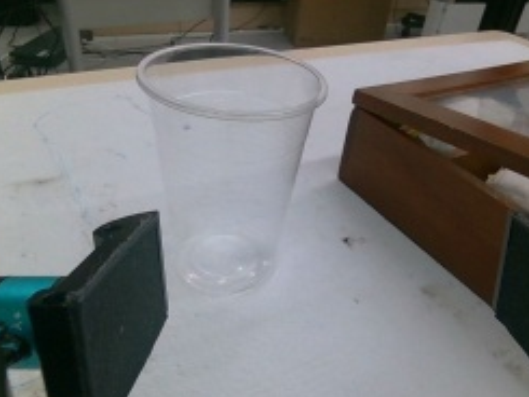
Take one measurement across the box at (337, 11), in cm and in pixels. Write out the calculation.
Real size ≈ 60.5 cm
Edge pixels: (286, 11), (389, 11)
Size in the image = 389 − 286 = 103 px
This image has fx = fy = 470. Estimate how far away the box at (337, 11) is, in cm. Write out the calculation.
Depth = focal length × real size / size in the image = 470 × 60.5 / 103 = 276.1 cm
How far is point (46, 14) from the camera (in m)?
2.483
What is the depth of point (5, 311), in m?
0.077
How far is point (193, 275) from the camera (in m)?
0.212
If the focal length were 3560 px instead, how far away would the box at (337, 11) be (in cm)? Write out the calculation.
Depth = focal length × real size / size in the image = 3560 × 60.5 / 103 = 2091.1 cm
